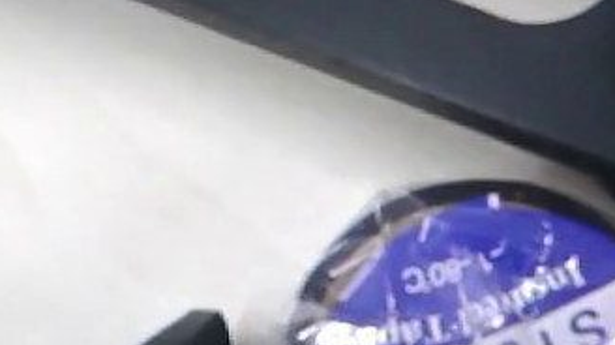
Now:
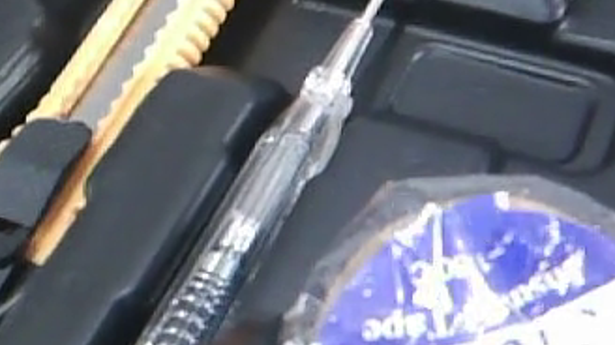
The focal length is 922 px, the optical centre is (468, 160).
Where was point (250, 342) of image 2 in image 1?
on the gripper
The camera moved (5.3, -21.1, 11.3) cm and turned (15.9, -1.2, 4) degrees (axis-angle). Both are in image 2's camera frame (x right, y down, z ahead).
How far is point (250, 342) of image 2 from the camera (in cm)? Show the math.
Match in image 1: it moves with the camera, so can't triangulate
Depth by eye: about 10.5 cm
